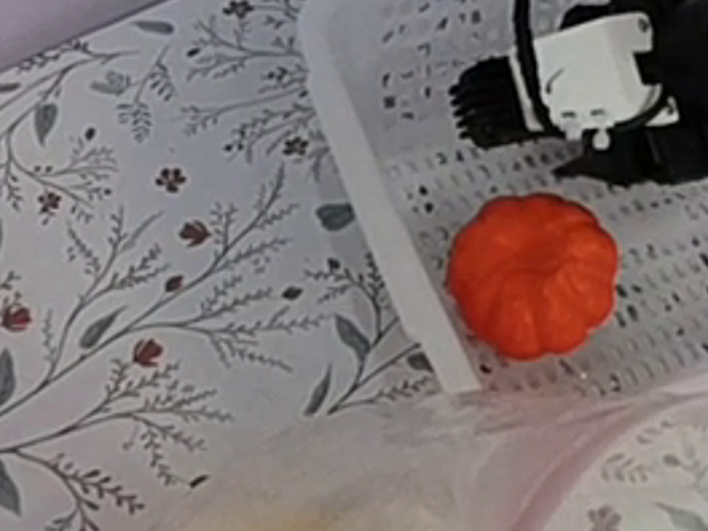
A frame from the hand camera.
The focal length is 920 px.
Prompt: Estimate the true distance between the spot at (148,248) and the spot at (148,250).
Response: 0.2 cm

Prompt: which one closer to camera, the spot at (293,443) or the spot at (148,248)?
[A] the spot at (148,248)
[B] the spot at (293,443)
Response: [B]

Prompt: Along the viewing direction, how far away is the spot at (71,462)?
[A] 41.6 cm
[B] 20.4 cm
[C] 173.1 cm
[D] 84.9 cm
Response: [A]

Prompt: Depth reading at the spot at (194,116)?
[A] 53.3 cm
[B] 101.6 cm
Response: [A]

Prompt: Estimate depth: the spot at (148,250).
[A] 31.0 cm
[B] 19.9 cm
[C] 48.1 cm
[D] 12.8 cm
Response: [C]

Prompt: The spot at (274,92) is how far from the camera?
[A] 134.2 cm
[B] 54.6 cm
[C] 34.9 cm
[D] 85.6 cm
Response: [B]

